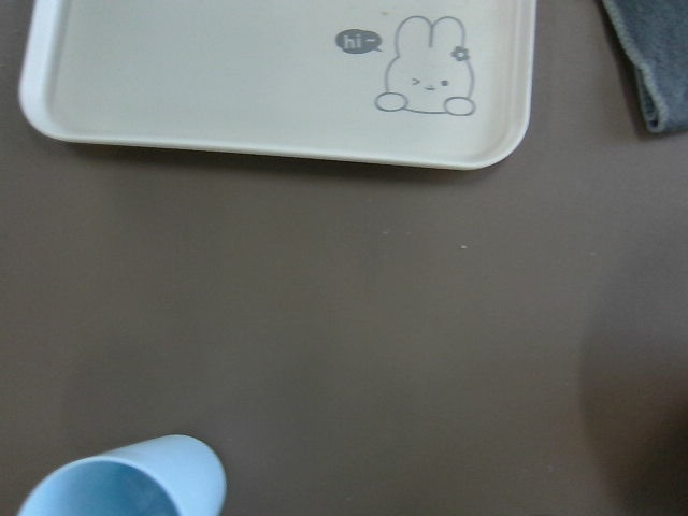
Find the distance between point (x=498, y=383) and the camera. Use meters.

0.285m

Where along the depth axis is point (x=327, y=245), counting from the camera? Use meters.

0.297m

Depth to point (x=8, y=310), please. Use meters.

0.300m

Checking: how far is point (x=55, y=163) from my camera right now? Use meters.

0.310m

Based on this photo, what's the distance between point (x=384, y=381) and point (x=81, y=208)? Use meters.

0.212m

